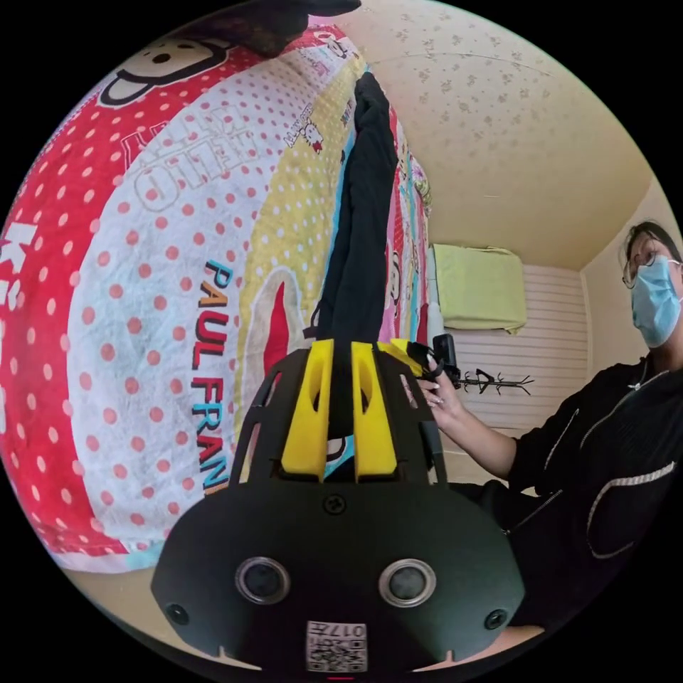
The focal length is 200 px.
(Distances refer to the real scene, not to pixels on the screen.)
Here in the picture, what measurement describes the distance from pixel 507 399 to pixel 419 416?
223.1cm

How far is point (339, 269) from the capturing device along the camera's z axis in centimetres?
22.4

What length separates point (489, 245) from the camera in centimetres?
141.8

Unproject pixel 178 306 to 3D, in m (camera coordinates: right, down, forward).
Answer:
(-0.092, -0.025, 0.087)

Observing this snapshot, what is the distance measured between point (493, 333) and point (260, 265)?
2208 millimetres

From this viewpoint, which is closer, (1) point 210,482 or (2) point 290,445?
(2) point 290,445

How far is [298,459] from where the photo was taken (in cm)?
6.3

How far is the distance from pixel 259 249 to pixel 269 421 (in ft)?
0.415

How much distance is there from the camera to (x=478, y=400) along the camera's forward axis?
1.678 meters

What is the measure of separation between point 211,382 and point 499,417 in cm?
231.2

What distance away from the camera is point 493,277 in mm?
1467

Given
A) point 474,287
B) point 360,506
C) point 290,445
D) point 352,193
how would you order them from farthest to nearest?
point 474,287
point 352,193
point 290,445
point 360,506

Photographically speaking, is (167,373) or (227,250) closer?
(167,373)

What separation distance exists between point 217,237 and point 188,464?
142 millimetres

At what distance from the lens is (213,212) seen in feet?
0.312

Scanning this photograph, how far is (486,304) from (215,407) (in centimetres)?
200.9

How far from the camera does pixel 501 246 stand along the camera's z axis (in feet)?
4.525

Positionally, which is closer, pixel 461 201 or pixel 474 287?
pixel 461 201

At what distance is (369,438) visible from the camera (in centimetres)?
7.0

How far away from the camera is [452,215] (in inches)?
47.92

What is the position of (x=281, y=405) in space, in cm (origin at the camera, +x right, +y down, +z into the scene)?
(-2.6, 2.3, 8.0)

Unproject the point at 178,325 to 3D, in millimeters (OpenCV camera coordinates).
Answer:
(-92, -14, 88)

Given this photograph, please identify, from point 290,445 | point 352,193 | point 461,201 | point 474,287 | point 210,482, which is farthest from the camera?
point 474,287
